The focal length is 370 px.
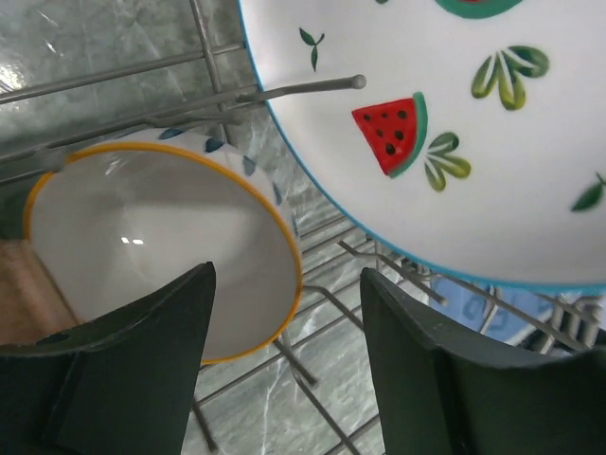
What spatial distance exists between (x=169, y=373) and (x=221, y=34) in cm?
18.0

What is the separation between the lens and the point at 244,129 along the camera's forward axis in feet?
0.753

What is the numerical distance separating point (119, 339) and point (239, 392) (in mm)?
253

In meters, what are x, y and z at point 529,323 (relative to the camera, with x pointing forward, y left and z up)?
(0.548, -0.340, -0.140)

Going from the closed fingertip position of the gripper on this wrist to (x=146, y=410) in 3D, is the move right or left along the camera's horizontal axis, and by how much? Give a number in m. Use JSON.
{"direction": "left", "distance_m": 0.031}

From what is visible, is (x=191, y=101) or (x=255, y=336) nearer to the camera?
(x=255, y=336)

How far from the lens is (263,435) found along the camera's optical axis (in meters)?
0.337

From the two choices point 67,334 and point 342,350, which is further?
point 342,350

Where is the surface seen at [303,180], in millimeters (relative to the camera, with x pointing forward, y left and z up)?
(265, -1, 35)

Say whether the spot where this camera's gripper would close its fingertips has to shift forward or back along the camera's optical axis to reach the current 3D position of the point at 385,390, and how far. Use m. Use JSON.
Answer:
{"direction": "back", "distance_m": 0.045}

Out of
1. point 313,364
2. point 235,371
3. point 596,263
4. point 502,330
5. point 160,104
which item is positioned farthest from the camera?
point 502,330

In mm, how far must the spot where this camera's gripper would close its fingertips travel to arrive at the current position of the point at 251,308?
44

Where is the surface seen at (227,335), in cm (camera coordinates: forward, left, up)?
(18.5, 3.7, -5.2)

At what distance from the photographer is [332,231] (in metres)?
0.296

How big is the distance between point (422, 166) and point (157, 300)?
0.107 meters

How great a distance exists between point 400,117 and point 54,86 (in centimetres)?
16.1

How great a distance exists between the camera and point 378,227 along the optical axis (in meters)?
0.162

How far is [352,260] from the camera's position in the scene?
1.043 ft

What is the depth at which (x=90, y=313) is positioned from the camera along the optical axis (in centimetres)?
16.7

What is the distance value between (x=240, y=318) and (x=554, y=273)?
5.27 inches

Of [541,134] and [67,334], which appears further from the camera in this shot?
[541,134]

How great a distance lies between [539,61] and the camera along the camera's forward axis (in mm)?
102

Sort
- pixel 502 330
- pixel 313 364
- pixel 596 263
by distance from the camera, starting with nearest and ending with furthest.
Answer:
pixel 596 263 < pixel 313 364 < pixel 502 330

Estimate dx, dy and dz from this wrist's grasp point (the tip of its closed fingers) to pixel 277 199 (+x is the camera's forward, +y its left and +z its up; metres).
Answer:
(-0.008, 0.003, 0.029)

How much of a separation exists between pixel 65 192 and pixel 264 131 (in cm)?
12.7

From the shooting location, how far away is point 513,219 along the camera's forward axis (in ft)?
0.400

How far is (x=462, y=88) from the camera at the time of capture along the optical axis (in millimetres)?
122
